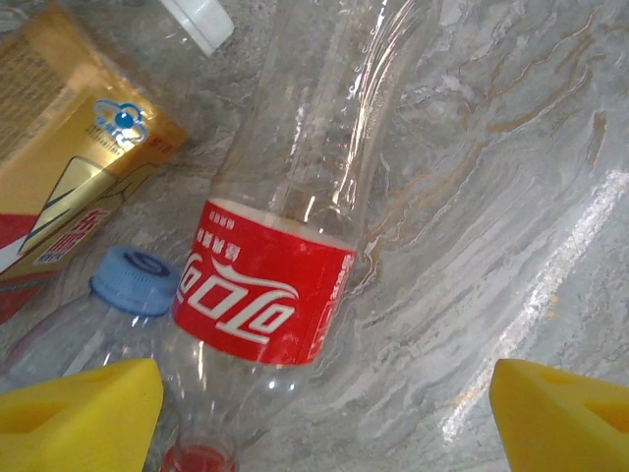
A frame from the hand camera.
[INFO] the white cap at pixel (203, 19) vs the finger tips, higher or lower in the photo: higher
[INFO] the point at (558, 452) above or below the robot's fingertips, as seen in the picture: below
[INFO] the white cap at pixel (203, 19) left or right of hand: left
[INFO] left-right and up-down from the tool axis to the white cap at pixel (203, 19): 45 millimeters to the left / 83 millimeters up
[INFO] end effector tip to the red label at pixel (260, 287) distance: 43 millimeters
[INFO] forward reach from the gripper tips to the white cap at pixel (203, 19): 93 millimeters
